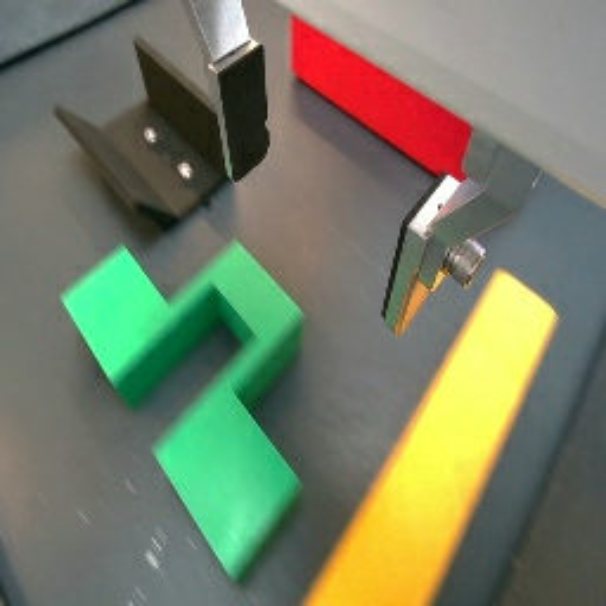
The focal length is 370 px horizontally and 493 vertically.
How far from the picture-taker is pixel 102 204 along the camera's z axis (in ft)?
0.988

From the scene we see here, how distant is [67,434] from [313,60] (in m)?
0.311

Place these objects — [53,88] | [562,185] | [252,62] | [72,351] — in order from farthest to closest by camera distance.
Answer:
[53,88] → [562,185] → [72,351] → [252,62]

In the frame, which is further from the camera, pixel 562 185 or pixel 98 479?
pixel 562 185

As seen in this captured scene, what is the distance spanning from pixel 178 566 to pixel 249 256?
138 mm

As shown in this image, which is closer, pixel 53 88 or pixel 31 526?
pixel 31 526

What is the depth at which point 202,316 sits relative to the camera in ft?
0.775

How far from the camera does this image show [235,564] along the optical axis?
0.540 ft

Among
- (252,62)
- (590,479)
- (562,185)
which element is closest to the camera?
(252,62)

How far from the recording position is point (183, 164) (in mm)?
303

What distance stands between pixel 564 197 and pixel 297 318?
25.6cm

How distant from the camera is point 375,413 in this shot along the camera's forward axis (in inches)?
8.92

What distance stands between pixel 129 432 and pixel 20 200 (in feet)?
0.643

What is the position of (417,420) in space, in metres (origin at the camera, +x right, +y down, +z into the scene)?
(0.062, 0.045, 0.187)

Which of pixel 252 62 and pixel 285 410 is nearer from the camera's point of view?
pixel 252 62

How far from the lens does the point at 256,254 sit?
11.03 inches

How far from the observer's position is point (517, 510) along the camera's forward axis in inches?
7.99

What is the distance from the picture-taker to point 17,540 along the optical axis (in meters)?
0.194

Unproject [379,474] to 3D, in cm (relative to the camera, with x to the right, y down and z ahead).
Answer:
(4.8, 7.4, 21.1)

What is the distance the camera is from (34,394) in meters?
0.230

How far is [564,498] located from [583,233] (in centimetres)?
18.2

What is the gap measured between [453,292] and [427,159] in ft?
0.329

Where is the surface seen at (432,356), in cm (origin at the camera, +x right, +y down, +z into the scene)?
(9.0, 2.7, 24.4)
